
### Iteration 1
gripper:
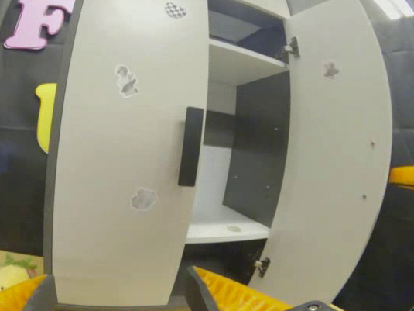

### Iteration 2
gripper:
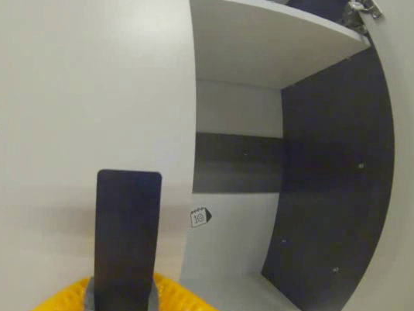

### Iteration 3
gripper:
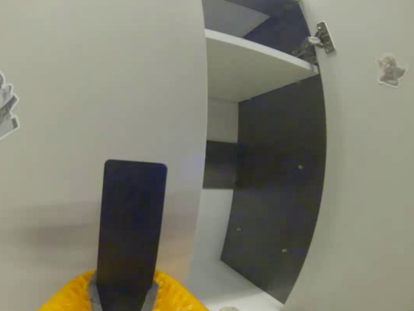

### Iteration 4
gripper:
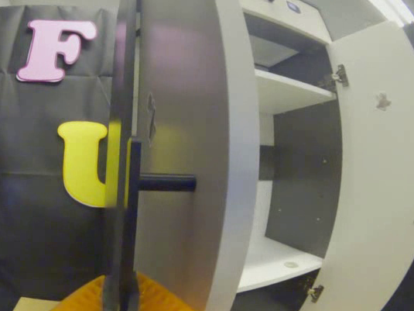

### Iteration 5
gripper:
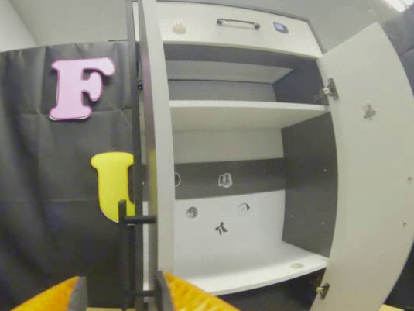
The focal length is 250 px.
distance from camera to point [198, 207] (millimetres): 710
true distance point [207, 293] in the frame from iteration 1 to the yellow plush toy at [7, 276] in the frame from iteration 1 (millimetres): 613
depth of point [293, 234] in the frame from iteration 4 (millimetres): 641
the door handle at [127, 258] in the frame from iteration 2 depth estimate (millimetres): 106
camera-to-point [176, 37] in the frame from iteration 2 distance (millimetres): 169
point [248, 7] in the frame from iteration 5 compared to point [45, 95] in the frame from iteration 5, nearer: point [248, 7] in the frame from iteration 5
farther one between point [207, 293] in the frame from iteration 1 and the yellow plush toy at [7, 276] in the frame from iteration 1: yellow plush toy at [7, 276] in the frame from iteration 1
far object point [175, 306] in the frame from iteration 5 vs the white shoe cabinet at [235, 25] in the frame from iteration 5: white shoe cabinet at [235, 25] in the frame from iteration 5
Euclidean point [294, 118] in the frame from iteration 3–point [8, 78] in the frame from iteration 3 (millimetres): 424
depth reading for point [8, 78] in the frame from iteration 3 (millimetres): 151
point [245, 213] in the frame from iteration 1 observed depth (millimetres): 745
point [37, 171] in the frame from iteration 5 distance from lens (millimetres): 739
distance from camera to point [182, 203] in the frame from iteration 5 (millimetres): 694
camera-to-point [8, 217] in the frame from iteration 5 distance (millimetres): 667
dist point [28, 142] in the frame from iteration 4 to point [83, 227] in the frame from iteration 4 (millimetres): 348
